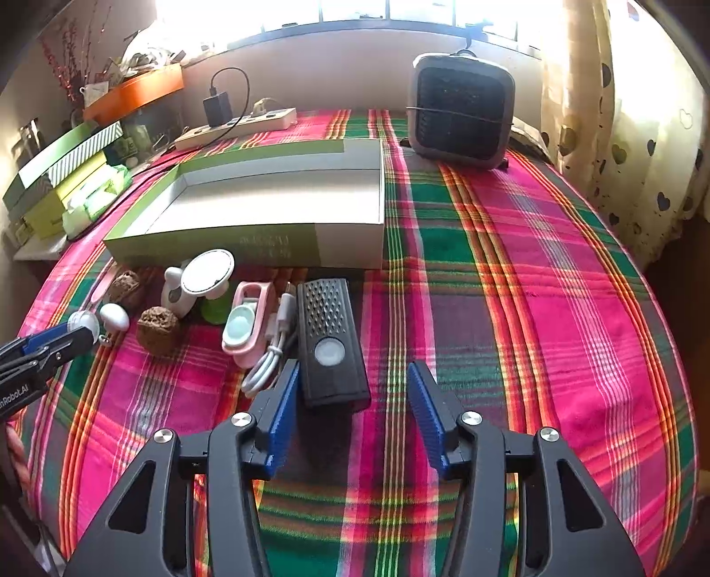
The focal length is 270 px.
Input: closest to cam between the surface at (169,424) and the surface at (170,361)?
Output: The surface at (169,424)
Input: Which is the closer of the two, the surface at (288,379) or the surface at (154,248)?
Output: The surface at (288,379)
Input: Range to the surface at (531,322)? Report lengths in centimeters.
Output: Approx. 14.0 cm
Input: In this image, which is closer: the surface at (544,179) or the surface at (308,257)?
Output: The surface at (308,257)
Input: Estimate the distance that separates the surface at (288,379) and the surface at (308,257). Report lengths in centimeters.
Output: Approx. 8.6 cm
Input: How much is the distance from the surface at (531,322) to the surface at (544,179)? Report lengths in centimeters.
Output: Approx. 26.5 cm
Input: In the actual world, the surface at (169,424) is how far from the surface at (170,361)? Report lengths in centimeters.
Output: Approx. 4.0 cm
